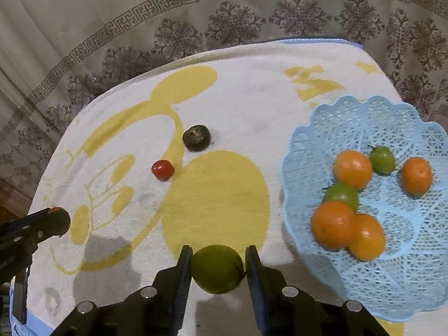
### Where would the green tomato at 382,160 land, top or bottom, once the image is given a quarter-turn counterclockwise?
Top.

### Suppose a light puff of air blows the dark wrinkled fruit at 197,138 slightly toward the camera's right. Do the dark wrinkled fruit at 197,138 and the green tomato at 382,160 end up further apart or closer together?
Closer together.

